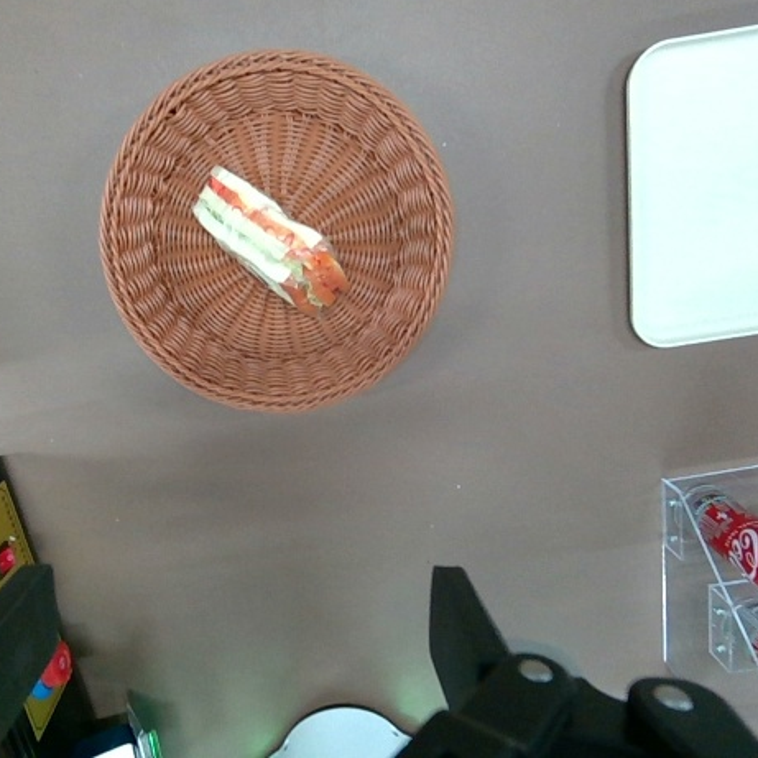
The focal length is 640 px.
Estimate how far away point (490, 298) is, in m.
0.590
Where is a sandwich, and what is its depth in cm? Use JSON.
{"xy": [270, 239], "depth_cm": 46.9}
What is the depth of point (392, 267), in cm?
57.1
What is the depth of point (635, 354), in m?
0.603
